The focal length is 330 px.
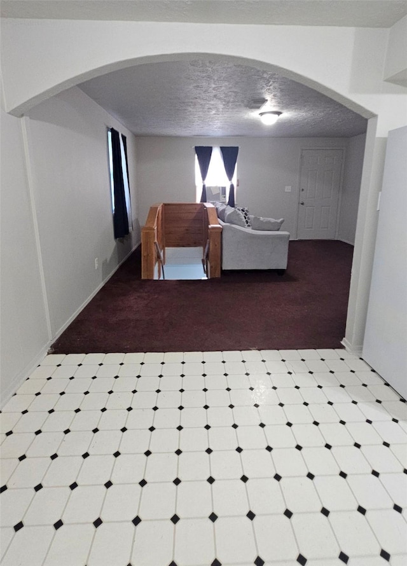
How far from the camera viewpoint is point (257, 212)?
25.5 feet

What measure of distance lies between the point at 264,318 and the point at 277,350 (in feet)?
2.19

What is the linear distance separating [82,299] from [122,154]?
3.17 meters

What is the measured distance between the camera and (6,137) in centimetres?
220

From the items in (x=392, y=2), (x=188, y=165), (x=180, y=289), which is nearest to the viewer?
(x=392, y=2)

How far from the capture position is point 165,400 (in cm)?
218

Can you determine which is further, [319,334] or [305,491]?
[319,334]

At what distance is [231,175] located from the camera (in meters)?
7.50

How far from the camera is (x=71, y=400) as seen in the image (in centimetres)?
219

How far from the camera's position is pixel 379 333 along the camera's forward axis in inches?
94.6

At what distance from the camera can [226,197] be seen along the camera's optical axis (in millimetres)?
7711

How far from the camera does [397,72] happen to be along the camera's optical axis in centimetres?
210

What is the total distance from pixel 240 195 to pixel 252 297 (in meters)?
4.25

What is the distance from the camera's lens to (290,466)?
168 cm

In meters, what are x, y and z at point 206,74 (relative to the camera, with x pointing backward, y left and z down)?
(-3.26, -0.03, -2.05)

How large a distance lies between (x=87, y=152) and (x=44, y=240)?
1.62 meters

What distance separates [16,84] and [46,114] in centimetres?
73

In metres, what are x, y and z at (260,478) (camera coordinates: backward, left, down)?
(-1.62, -0.28, 0.95)

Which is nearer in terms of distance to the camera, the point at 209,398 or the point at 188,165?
the point at 209,398

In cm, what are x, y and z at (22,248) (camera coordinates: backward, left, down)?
(-241, 131, -25)

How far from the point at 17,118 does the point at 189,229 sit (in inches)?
183

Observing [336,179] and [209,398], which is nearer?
[209,398]

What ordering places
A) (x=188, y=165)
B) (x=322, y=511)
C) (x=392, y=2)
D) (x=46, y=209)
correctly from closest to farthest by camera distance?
(x=322, y=511), (x=392, y=2), (x=46, y=209), (x=188, y=165)
